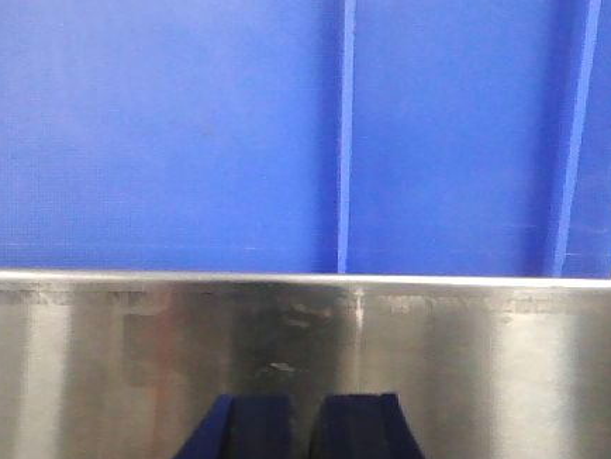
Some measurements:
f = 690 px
- Depth to the blue bin wall located at (213, 102), please.
A: 4 in
B: 9 in
- B
- Where along the depth axis is point (282, 383), counting from the camera?
A: 8 in
B: 16 in
C: 30 in
D: 4 in
- A
- In this image, is point (300, 234) over 20 in away from the camera?
A: No
B: Yes
- A
- What's the depth of point (0, 161) in this frame?
A: 14 in
B: 24 in
C: 5 in
D: 9 in
- D
- Distance from point (546, 35) to the blue bin wall located at (213, 102)?
A: 4 in
B: 2 in
C: 1 in
- A
